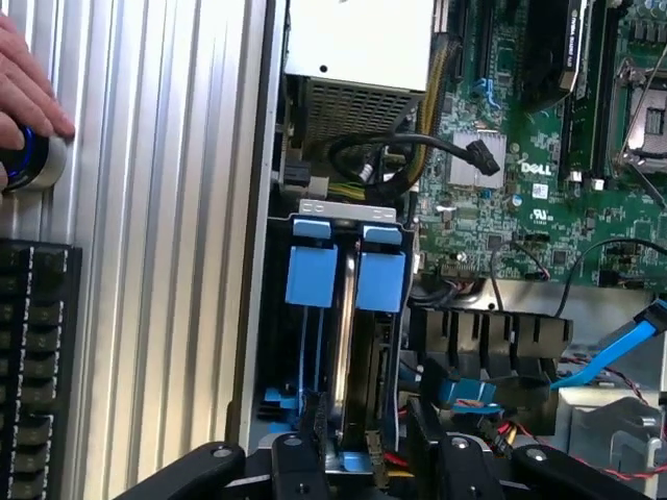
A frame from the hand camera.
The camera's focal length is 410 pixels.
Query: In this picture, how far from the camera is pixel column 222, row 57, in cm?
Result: 33.7 centimeters
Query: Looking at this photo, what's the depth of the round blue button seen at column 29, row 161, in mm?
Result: 295 millimeters
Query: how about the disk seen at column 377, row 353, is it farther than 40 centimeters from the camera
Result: No
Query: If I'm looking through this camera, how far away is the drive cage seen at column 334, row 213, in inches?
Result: 7.3 inches
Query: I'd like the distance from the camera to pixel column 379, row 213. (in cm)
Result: 18.7 centimeters
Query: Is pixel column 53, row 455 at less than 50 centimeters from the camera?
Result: Yes
